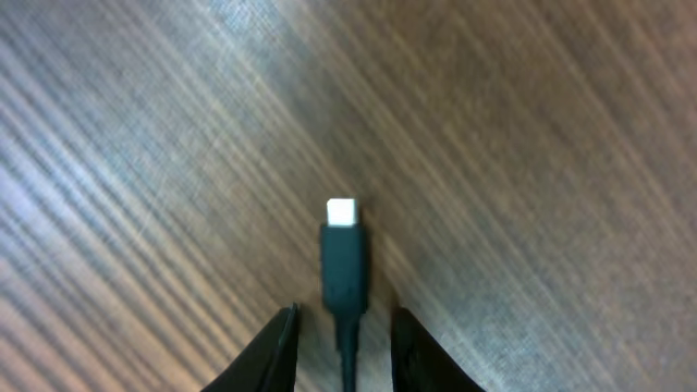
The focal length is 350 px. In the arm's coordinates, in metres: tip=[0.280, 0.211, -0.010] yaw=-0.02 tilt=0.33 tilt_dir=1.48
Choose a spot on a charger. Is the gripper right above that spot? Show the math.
Charger: at (342, 256)
Going straight down, the gripper lands at: (344, 324)
Offset right in the picture ≈ 0.000 m
Offset up in the picture ≈ 0.019 m
Picture right, in the arm's axes = (cos(yaw), sin(yaw)) = (cos(-0.02), sin(-0.02)) = (1.000, -0.020)
Picture up, in the arm's axes = (-sin(yaw), cos(yaw)) = (0.020, 1.000)
Move = offset right × picture right + offset up × picture up = 0.000 × (1.000, -0.020) + 0.019 × (0.020, 1.000) = (0.000, 0.019) m
New position = tip + move = (0.280, 0.211) + (0.000, 0.019) = (0.280, 0.230) m
Distance to move = √(0.000² + 0.019²) = 0.019 m
Lined up (within 0.02 m)? 0.019 < 0.02, so yes
